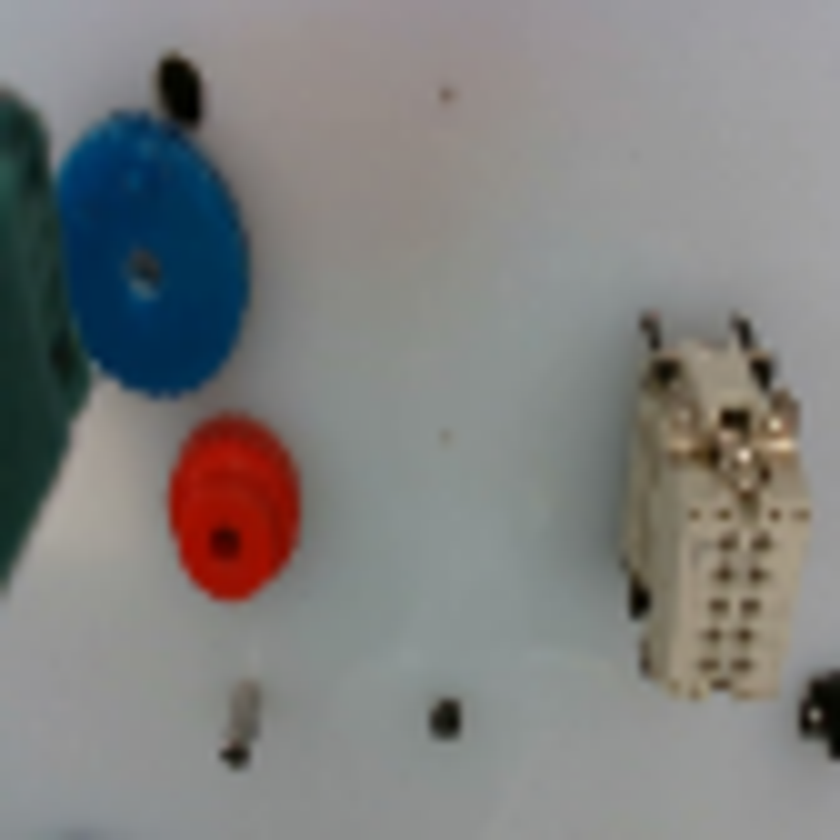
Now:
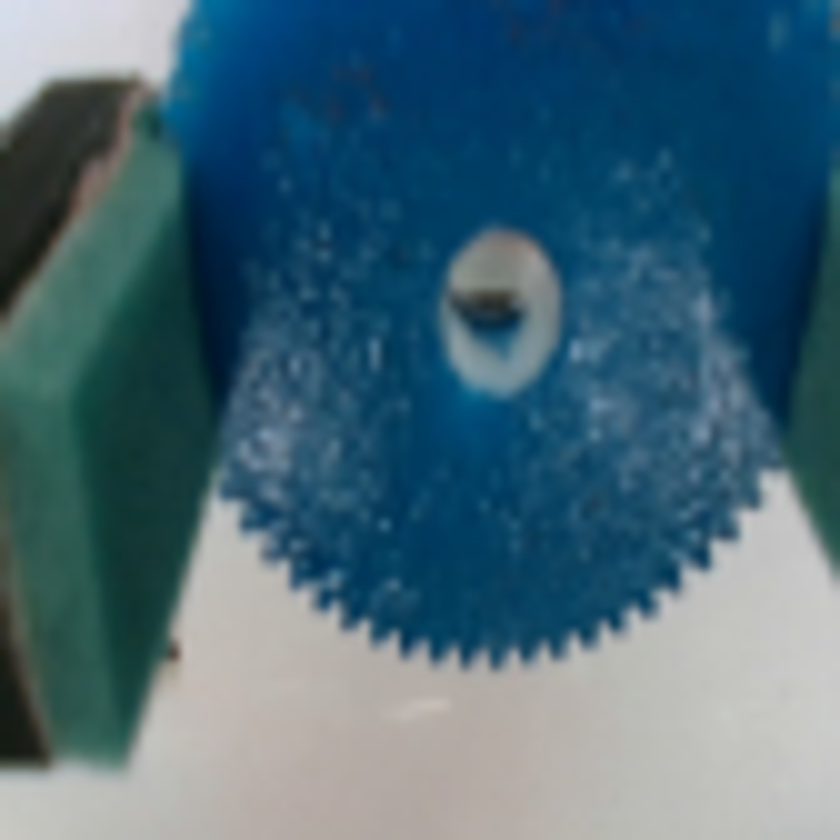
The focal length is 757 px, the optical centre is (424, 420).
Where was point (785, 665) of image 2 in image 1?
out of view
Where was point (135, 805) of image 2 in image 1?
out of view
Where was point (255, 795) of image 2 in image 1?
out of view
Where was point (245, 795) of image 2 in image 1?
out of view
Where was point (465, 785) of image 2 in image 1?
out of view
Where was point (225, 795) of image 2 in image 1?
out of view
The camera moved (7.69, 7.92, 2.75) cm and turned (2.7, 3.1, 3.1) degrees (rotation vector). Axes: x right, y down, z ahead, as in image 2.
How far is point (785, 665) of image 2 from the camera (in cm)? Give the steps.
Same point in image 1: out of view, so can't triangulate
Depth by eye ≈ 35.9 cm
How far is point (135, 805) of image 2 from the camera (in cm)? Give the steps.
Same point in image 1: out of view, so can't triangulate
Depth by eye ≈ 36.4 cm
